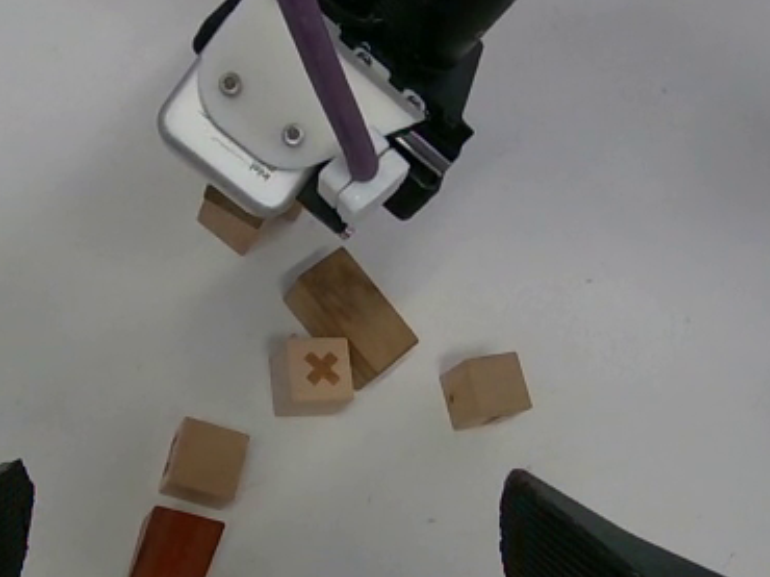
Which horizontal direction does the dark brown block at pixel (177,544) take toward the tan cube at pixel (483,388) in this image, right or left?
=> Right
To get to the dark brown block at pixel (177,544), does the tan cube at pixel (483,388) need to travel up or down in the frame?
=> Down
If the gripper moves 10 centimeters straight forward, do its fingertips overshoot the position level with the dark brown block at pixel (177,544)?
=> Yes
